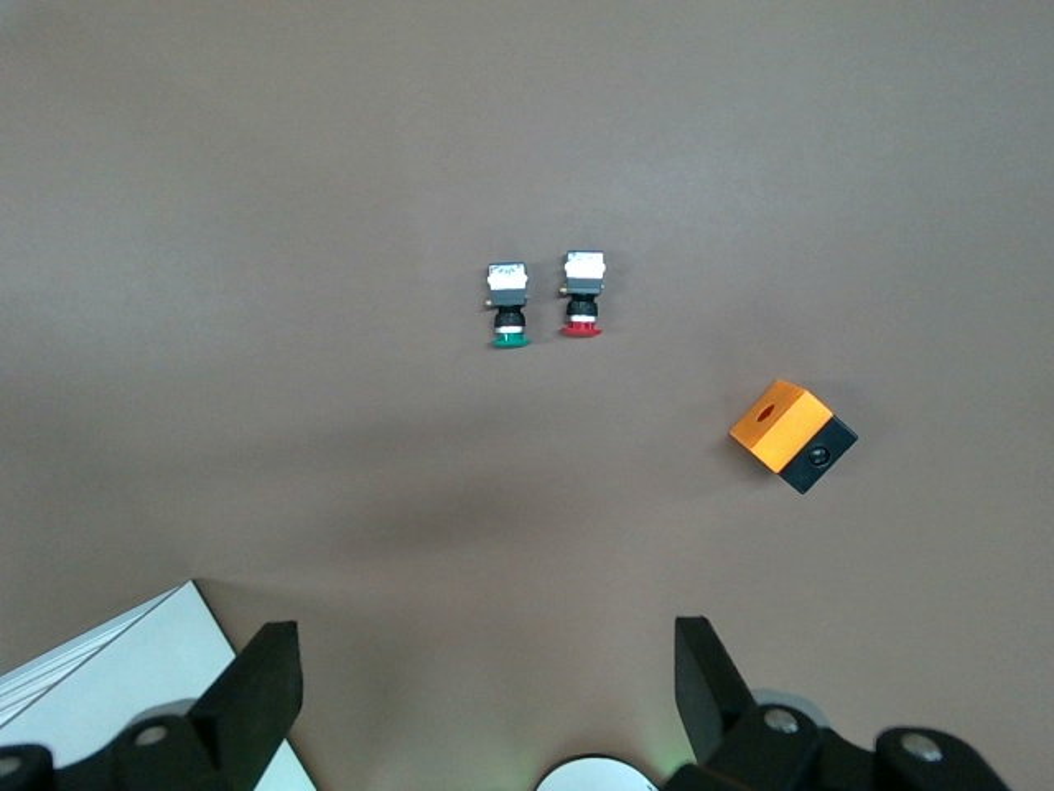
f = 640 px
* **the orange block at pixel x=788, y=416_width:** 7.1 centimetres
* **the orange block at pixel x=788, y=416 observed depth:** 55.8 centimetres
